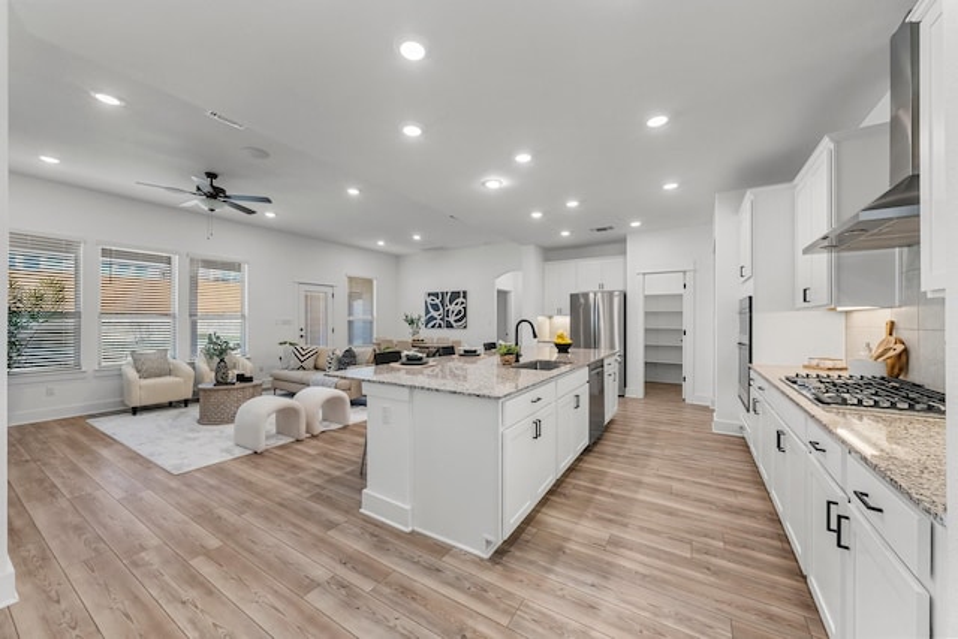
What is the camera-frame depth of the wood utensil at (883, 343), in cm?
223.4
